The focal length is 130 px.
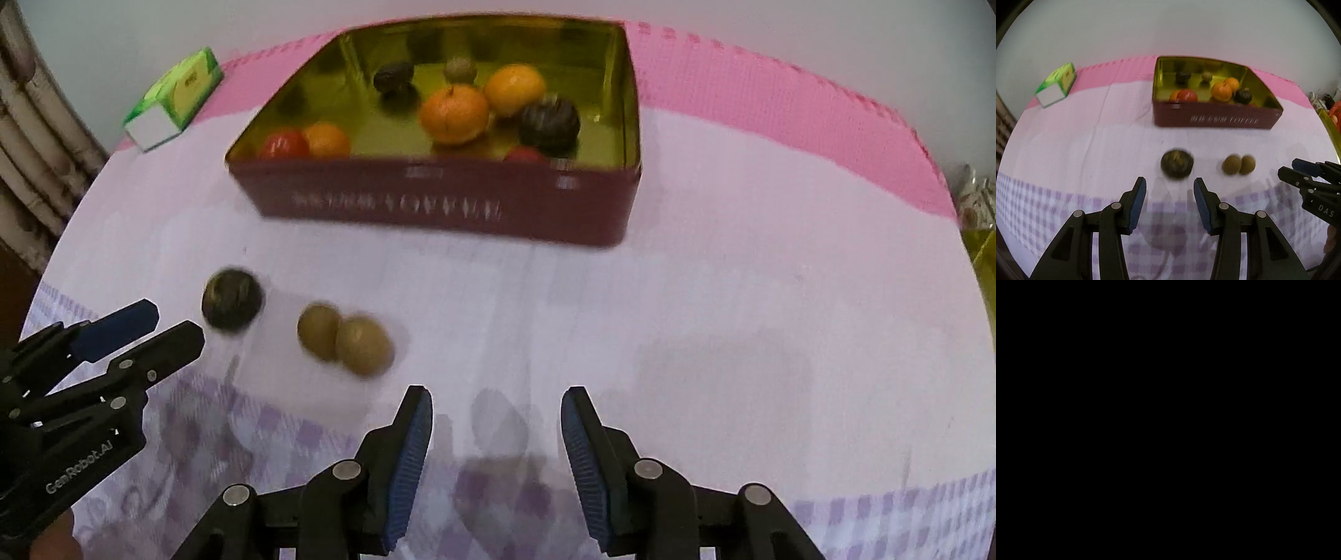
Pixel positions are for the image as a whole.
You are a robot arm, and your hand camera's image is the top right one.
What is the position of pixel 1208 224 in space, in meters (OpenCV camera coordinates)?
(0.024, 0.048, 0.068)

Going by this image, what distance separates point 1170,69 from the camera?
0.914 ft

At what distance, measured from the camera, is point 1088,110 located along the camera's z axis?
0.223 m

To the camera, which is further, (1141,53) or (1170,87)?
(1141,53)

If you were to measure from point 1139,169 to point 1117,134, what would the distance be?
0.068 metres

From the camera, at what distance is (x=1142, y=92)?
24.8cm

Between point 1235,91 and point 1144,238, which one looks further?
point 1235,91

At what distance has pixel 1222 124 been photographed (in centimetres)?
19.4

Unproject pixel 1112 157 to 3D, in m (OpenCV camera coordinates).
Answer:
(-0.077, 0.016, 0.171)

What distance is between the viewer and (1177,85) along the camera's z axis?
265 millimetres

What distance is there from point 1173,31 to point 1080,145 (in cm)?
38.0

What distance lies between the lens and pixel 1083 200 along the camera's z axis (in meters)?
0.135

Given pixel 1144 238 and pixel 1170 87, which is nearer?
pixel 1144 238

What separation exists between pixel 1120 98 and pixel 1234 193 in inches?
9.88

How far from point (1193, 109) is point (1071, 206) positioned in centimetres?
21.2

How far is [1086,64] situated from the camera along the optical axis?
33.3 centimetres

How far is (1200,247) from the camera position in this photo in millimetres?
113
